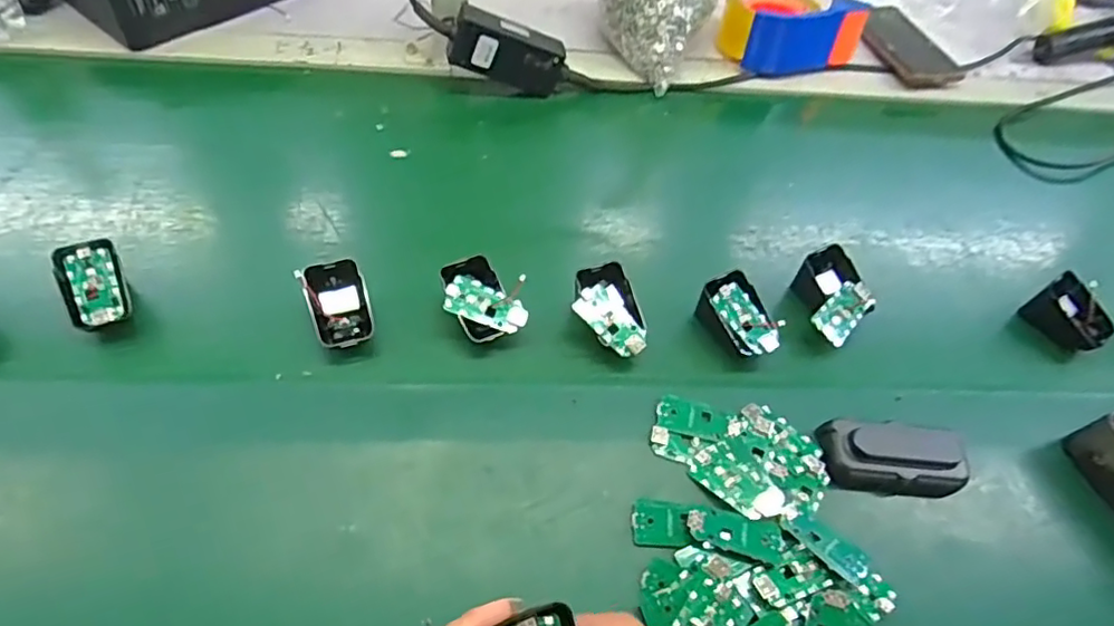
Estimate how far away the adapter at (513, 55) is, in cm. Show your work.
Opposite edges: (453, 30), (563, 76)
Actual span ≈ 12.3 cm
Apparent span = √((563 − 453)² + (76 − 30)²) = 119 px
Focal length ≈ 640 px
Depth = focal length × actual span / apparent span = 640 × 12.3 / 119 = 66.2 cm
